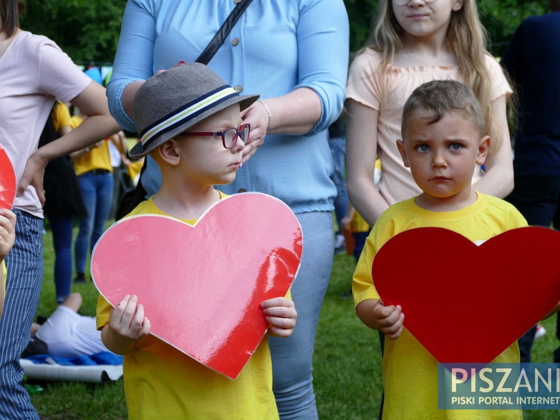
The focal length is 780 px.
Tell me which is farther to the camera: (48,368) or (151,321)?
(48,368)

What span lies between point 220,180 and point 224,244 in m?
0.18

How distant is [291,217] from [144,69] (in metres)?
0.75

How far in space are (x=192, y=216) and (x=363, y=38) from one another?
1249 centimetres

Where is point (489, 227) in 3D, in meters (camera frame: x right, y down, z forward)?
(0.62, 0.05, 2.27)

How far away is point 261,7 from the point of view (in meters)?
2.46

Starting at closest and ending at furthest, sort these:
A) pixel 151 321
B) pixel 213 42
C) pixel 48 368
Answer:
1. pixel 151 321
2. pixel 213 42
3. pixel 48 368

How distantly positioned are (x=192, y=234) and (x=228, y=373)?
0.38 metres

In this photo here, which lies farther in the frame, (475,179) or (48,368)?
(48,368)

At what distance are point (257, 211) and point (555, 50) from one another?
7.81 ft

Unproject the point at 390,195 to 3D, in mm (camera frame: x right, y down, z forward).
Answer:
(387, -51, 2718)

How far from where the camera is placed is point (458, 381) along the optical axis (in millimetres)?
2198

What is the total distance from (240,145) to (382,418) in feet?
3.10

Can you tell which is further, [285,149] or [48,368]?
[48,368]

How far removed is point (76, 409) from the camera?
4262 mm

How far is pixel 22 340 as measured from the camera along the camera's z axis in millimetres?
2698

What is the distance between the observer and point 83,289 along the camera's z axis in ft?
26.0

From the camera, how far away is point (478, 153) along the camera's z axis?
7.80 ft

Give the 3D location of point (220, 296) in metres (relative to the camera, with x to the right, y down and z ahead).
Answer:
(-0.16, 0.23, 2.11)

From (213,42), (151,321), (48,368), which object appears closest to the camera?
(151,321)

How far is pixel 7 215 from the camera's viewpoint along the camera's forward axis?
1.99 meters

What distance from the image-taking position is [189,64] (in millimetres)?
2197

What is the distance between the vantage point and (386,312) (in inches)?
85.0
